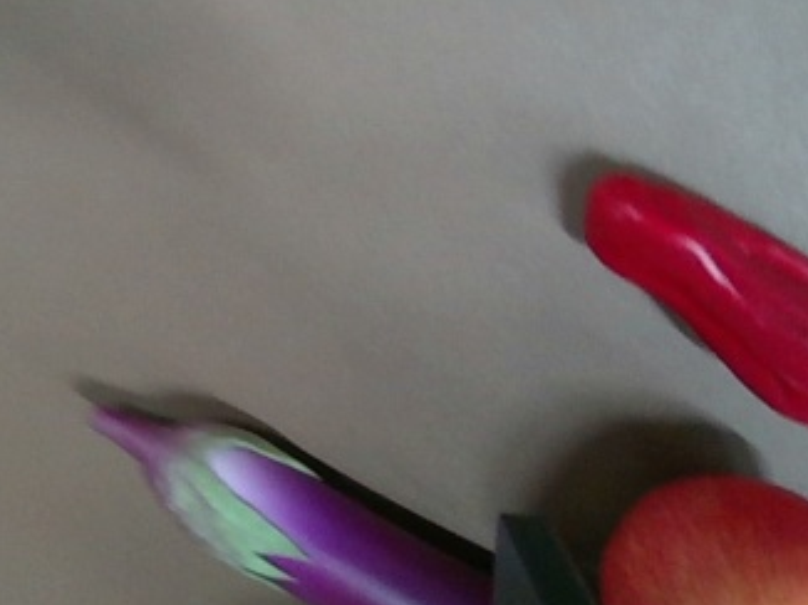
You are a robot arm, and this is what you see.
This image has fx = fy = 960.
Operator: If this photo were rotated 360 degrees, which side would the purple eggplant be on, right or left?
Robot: left
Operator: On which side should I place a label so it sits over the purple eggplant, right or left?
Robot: left
